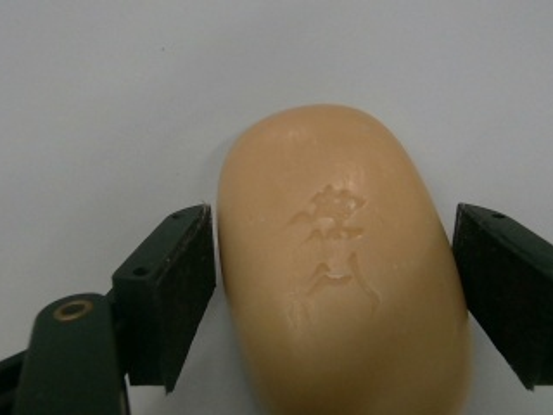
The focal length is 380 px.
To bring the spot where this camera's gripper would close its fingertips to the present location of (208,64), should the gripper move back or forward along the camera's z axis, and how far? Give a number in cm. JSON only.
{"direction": "forward", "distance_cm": 2.6}

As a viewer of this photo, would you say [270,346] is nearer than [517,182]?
Yes

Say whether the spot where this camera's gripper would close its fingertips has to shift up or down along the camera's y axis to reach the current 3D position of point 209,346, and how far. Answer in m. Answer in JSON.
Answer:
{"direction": "down", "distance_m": 0.032}

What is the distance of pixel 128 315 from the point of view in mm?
67

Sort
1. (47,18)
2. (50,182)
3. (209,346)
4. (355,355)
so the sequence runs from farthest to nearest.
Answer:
1. (47,18)
2. (50,182)
3. (209,346)
4. (355,355)

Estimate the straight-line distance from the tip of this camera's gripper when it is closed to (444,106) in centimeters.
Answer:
6.2

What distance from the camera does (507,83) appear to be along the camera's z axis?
0.417 ft

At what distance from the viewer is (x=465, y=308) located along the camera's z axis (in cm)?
8.3

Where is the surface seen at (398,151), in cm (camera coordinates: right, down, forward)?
(3.0, -1.4, 9.2)

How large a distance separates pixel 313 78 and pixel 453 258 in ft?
0.26

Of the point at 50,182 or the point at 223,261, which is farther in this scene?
the point at 50,182

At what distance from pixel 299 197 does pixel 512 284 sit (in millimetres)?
46

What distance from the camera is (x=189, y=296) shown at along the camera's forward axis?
7.9 centimetres

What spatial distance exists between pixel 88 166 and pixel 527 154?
146 millimetres

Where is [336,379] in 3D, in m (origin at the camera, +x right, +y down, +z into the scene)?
(0.011, 0.033, 0.071)

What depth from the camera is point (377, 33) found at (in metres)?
0.14

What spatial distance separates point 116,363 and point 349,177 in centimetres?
5.7

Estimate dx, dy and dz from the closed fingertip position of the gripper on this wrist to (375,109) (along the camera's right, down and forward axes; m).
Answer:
(0.019, -0.041, 0.015)

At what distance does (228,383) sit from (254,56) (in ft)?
0.36

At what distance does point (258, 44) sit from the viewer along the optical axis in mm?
140

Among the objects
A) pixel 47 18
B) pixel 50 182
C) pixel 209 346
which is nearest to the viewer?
pixel 209 346

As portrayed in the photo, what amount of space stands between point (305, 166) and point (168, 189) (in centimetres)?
5.6

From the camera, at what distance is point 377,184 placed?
8.4 centimetres

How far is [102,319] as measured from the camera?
0.06 meters

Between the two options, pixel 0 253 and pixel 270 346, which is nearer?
pixel 270 346

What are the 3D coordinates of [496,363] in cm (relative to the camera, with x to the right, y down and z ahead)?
(6.0, 4.2, 9.8)

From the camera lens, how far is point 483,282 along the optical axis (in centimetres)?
7.9
